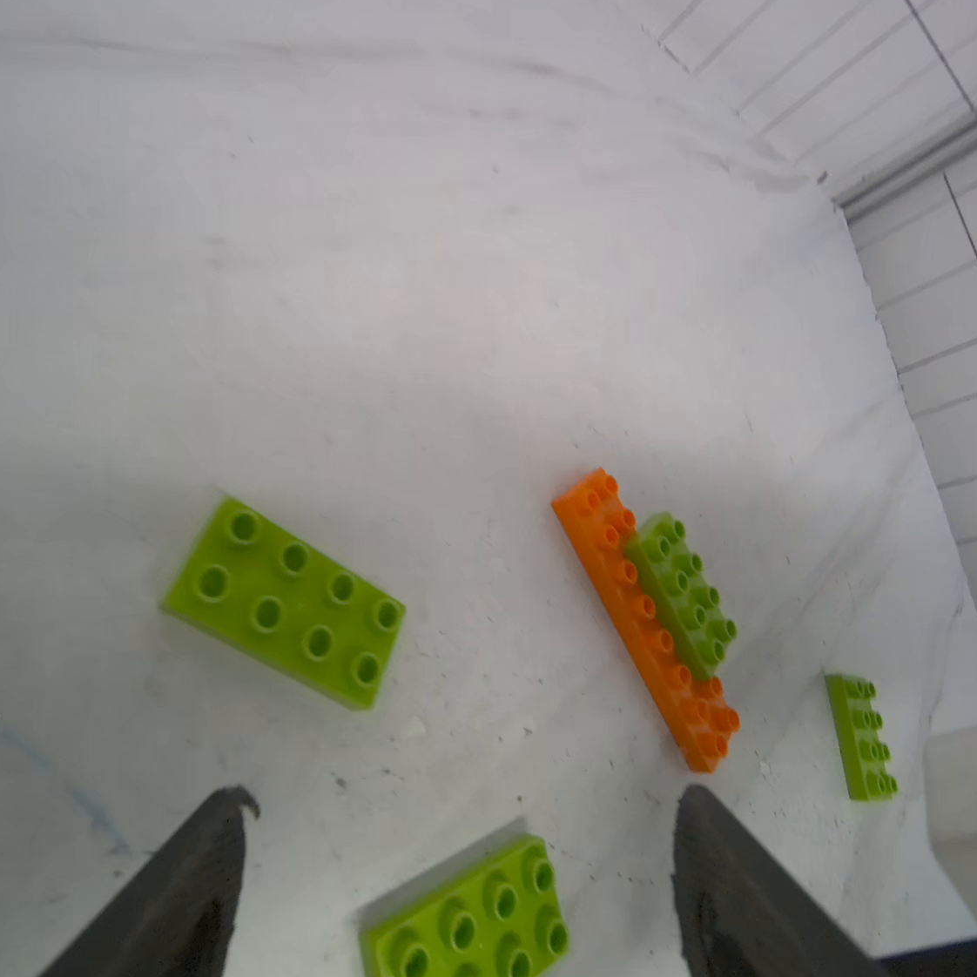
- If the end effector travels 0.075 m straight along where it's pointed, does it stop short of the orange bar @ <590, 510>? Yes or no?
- Yes.
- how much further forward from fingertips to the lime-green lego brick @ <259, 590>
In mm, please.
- Around 64 mm.
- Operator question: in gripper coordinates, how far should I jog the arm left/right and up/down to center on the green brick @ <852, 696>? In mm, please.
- 246 mm to the right; 172 mm down.
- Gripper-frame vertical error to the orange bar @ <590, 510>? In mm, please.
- 34 mm down.
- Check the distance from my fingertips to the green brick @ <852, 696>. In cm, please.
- Around 35.4 cm.
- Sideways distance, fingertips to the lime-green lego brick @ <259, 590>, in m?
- 0.045 m to the left.
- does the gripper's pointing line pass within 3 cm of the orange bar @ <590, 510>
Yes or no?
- No.
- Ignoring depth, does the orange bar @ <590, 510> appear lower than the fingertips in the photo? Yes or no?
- No.
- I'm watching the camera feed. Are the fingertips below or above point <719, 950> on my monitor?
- Above.
